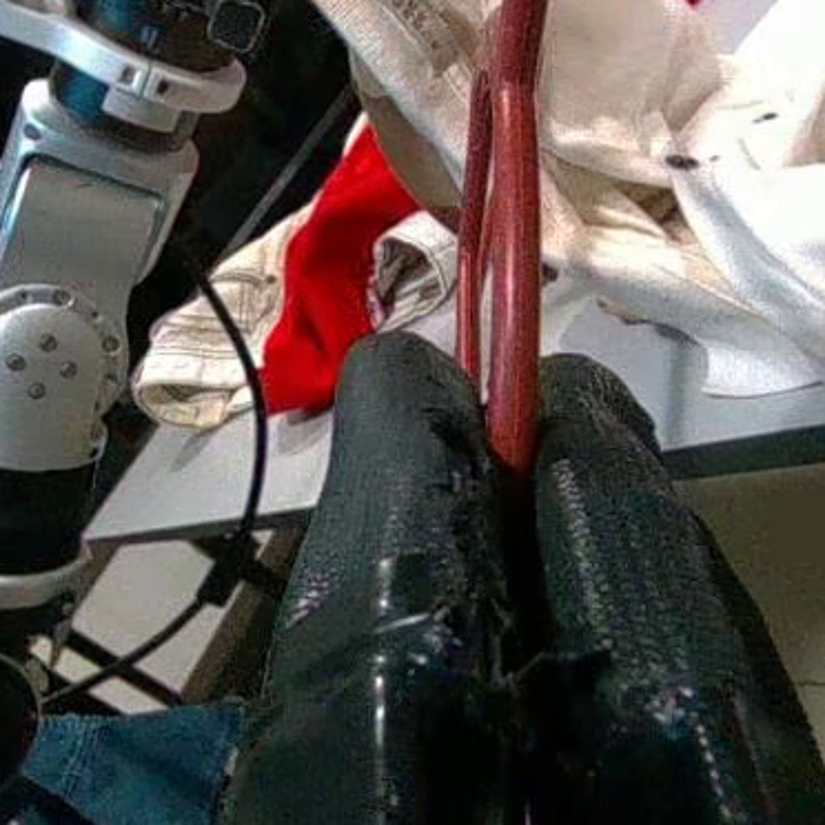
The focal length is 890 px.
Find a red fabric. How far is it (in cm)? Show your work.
Position in the image: (362, 202)
Edge pixels: (286, 255), (364, 286)
Size in the image = sqrt((364 - 286)^2 + (286 - 255)^2) = 84 px
Real size: about 5.7 cm
Depth = focal length * real size / size in the image = 890 * 5.7 / 84 = 60.4 cm
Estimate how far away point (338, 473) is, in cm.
7.0
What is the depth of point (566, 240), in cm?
30.1
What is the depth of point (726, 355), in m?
0.29
